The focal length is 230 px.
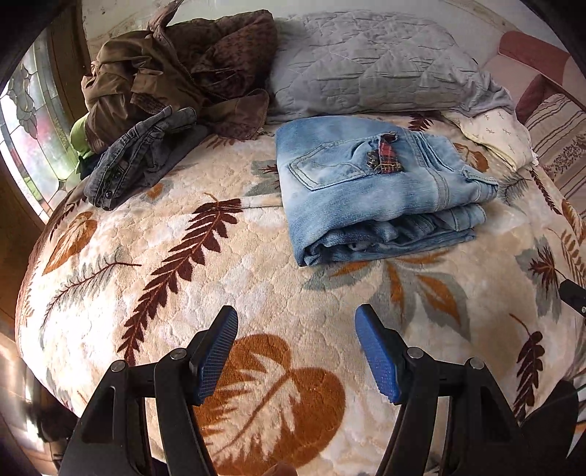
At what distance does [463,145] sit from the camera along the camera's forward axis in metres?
0.369

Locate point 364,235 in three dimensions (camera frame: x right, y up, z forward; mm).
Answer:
(62, 11, 198)

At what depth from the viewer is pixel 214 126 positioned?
38.0 cm

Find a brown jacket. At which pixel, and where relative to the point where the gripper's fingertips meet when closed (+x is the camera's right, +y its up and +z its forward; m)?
(175, 80), offset (-0.231, 0.359, 0.177)

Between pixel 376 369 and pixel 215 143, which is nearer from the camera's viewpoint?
pixel 376 369

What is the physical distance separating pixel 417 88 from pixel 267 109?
1.088 ft

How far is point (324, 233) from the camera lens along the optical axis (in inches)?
7.51

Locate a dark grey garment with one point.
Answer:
(139, 161)

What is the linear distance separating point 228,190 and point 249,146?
133 mm

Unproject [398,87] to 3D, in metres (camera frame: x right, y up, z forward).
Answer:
(0.216, 0.339, 0.358)

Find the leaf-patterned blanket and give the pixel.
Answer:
(227, 278)

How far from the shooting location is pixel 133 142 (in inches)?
10.94

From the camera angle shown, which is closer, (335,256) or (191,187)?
(335,256)

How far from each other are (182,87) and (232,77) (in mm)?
104

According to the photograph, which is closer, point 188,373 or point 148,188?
point 188,373

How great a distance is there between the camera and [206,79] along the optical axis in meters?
0.338

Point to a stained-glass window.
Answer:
(29, 139)

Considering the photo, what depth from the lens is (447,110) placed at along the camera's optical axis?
387mm

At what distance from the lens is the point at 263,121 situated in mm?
400

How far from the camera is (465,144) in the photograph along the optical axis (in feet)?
1.208

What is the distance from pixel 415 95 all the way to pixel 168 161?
1.728 ft
